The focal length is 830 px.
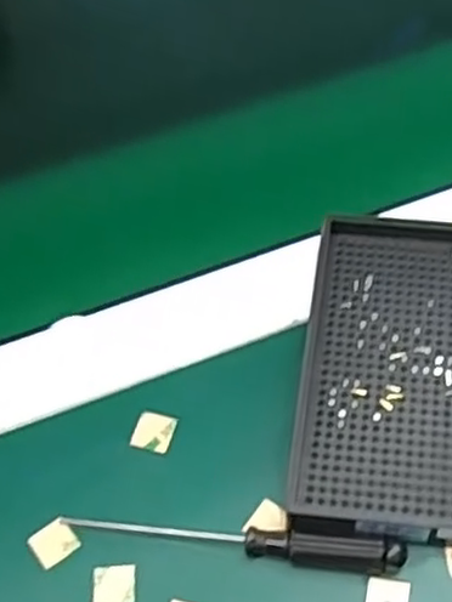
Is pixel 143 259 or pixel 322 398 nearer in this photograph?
pixel 322 398

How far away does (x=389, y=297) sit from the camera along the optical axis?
35.0 centimetres

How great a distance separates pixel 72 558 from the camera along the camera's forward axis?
31.9cm

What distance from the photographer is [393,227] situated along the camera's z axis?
36.6 cm

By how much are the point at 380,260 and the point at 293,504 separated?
11.6 cm

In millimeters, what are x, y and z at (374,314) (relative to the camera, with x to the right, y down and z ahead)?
(62, 6, 346)

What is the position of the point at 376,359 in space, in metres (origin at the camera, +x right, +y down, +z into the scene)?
(0.061, 0.024, 0.334)

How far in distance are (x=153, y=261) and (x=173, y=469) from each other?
217mm

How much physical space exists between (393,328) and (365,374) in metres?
0.03

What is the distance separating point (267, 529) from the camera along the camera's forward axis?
0.31 meters

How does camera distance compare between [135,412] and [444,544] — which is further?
[135,412]

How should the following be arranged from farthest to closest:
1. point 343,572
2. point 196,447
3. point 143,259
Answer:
point 143,259, point 196,447, point 343,572

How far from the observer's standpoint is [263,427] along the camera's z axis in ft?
1.10

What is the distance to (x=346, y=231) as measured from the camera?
14.38 inches

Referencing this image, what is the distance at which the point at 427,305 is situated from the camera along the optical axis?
34.6 centimetres

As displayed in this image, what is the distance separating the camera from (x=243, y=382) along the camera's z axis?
0.35 meters

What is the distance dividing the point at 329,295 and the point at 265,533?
105 mm

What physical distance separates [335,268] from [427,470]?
0.315 feet

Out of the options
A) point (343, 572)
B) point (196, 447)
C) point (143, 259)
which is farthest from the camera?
point (143, 259)

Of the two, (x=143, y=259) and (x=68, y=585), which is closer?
(x=68, y=585)

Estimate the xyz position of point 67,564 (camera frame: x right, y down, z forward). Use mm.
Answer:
(-61, 102, 319)

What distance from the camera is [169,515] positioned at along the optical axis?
324 mm

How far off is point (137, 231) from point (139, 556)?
249 millimetres
